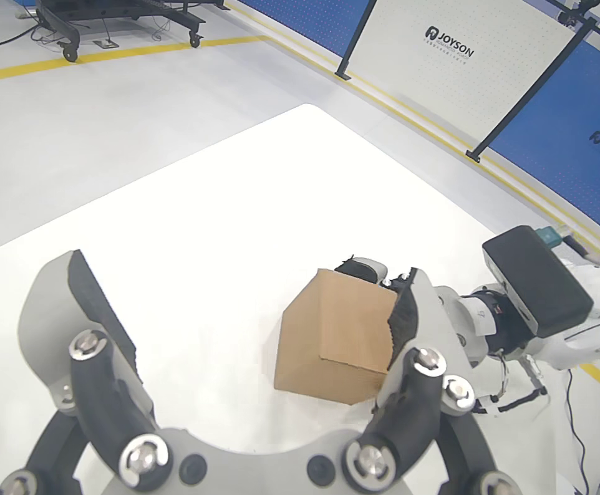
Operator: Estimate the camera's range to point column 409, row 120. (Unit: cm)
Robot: The camera is 280.7 centimetres from point column 409, row 120.
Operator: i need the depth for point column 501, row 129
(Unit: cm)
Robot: Around 261.3 centimetres.
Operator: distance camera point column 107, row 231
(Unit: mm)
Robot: Its depth is about 273 millimetres.
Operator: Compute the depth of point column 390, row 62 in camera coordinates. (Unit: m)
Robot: 2.735 metres, roughly.
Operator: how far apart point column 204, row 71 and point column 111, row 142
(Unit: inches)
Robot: It's about 42.8 inches.
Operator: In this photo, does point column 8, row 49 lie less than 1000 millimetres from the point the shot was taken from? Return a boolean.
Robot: False
